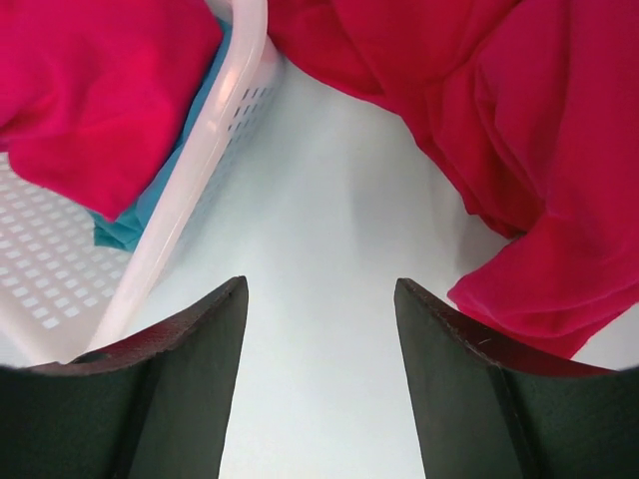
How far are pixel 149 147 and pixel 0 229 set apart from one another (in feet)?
0.48

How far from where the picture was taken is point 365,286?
262 mm

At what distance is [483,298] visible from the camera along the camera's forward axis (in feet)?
0.54

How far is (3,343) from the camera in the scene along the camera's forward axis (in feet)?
0.82

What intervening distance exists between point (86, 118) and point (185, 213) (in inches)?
4.30

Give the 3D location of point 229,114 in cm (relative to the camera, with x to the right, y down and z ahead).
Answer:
(-4.0, -5.4, 16.5)

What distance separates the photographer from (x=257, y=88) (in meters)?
0.19

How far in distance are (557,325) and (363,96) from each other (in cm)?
15.6

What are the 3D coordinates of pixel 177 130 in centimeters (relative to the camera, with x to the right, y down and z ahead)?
(-9.2, -7.0, 24.2)

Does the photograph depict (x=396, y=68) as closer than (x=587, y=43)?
No

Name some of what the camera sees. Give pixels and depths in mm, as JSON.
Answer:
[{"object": "crimson t-shirt", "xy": [519, 130], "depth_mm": 131}]

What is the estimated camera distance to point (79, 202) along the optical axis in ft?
0.86

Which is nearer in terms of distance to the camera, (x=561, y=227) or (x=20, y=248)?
(x=561, y=227)

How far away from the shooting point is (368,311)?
0.869ft

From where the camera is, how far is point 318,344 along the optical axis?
0.939 ft

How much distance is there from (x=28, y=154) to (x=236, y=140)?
0.16m

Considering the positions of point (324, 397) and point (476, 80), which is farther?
point (324, 397)

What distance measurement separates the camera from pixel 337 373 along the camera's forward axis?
0.937 ft
